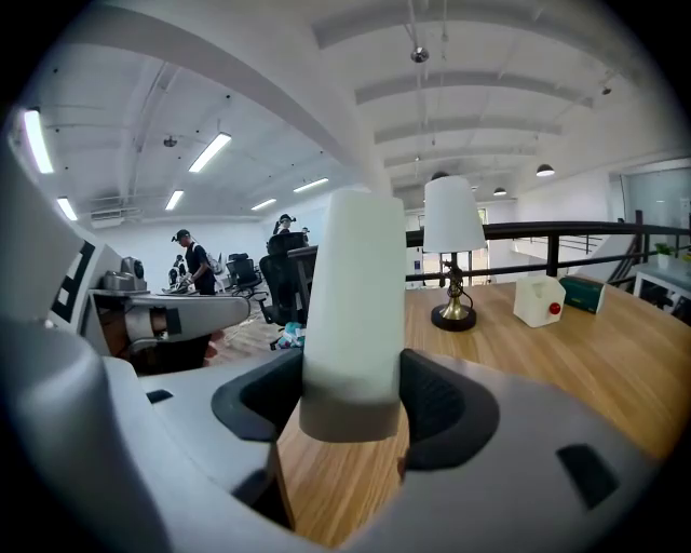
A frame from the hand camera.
1. Distance from camera to the container at (353, 314): does it exceed 0.2 meters?
no
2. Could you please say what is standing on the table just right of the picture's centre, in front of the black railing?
A table lamp
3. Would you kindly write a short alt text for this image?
Fisheye view of a gripper holding a tall white object above a wooden table in a bright workspace.
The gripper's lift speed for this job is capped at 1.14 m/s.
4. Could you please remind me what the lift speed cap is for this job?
1.14 m/s
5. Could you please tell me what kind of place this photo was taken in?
It was taken in a bright, white-walled indoor workspace with desks and office chairs.
